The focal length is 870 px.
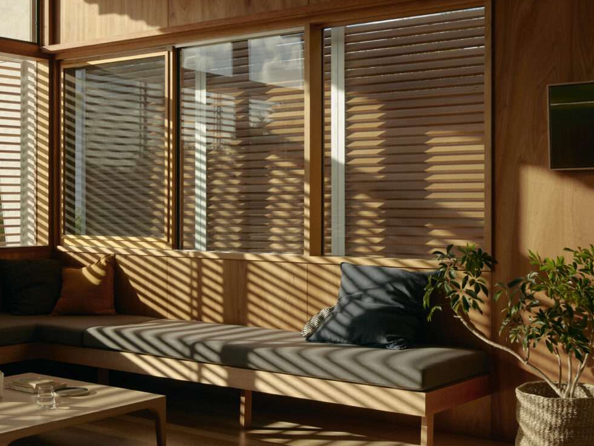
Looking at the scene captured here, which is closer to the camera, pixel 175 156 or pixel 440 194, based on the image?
pixel 440 194

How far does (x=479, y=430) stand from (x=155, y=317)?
2310 millimetres

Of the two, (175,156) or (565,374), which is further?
(175,156)

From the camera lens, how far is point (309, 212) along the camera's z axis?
528 centimetres

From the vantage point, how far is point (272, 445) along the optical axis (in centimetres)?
454

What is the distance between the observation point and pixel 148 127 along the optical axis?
6.05 meters

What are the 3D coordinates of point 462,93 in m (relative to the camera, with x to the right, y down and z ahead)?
(0.91, -0.72, 4.88)

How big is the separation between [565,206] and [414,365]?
114cm

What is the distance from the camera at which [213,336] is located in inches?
199

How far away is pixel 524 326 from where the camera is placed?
4.29m

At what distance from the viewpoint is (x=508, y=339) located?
185 inches

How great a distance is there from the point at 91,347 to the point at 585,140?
120 inches

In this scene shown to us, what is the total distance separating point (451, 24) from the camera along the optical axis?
193 inches

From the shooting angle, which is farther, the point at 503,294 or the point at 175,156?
the point at 175,156

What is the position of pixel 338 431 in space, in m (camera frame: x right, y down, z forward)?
(0.22, 1.15, 4.87)

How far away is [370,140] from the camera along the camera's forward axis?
5168 millimetres

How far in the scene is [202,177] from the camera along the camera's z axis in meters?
5.83

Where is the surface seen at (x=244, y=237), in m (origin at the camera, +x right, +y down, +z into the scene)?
(-0.34, 0.09, 5.65)

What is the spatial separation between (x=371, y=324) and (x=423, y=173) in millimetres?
947

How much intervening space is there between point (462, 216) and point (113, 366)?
2.23m

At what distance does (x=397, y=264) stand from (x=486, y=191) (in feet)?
2.11
